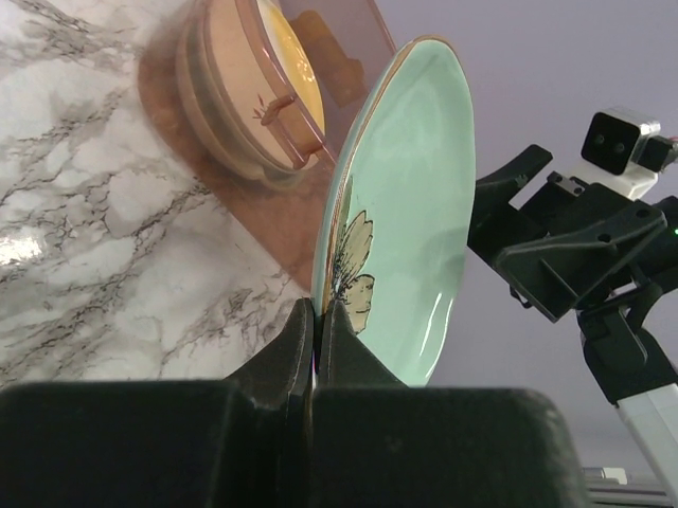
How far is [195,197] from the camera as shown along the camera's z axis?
41.1 centimetres

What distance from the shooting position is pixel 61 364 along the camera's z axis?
276mm

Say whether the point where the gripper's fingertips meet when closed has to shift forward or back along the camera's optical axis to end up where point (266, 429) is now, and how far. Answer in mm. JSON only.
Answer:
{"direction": "back", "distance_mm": 103}

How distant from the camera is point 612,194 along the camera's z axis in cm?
29.9

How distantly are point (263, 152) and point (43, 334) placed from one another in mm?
254

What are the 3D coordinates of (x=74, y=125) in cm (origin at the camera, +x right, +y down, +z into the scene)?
(-20.6, -10.3, 31.6)

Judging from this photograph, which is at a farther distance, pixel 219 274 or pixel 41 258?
pixel 219 274

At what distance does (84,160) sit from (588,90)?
1.986 feet

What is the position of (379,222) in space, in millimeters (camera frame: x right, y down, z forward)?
(18, -17, 193)

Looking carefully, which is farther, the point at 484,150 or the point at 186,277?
the point at 484,150

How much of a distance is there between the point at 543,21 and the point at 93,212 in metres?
0.598

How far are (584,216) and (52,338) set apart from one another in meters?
0.381

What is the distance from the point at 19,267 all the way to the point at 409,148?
25.7 cm

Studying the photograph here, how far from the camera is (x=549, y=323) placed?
680 mm

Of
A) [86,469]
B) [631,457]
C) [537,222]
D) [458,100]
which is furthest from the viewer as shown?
[631,457]

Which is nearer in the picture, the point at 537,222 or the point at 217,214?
the point at 537,222

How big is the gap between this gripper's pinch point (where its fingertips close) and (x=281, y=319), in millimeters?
353

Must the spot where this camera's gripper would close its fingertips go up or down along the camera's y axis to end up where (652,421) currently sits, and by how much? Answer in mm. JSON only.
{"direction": "down", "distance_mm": 117}

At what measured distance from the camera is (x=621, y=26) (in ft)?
1.720

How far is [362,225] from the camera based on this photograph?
0.580 feet

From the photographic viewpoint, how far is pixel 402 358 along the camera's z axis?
24.9cm

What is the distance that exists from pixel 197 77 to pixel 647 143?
376 millimetres

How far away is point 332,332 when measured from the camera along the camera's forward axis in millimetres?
110

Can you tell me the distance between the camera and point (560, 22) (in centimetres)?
55.0

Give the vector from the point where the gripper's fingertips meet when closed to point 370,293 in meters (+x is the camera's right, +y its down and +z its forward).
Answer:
(0.020, -0.002, 0.051)

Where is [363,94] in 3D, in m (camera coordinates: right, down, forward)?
(0.033, -0.246, 0.619)

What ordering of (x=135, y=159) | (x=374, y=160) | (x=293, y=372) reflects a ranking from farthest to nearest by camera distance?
(x=135, y=159), (x=374, y=160), (x=293, y=372)
